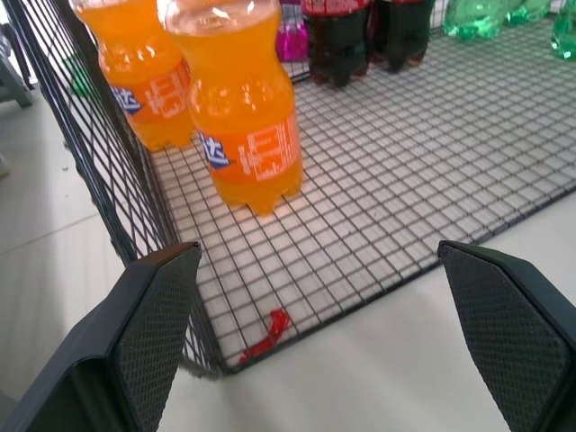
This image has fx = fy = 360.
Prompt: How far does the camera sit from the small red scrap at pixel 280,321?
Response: The camera is 7.3 in from the small red scrap at pixel 280,321.

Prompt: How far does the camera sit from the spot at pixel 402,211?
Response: The camera is 9.1 in from the spot at pixel 402,211.

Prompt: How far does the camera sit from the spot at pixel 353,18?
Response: The camera is 12.0 in from the spot at pixel 353,18.

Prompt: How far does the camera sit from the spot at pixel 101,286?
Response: The camera is 8.6 in from the spot at pixel 101,286.

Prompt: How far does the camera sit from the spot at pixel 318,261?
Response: The camera is 8.4 in from the spot at pixel 318,261.

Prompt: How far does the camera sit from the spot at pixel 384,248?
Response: The camera is 8.4 in from the spot at pixel 384,248.

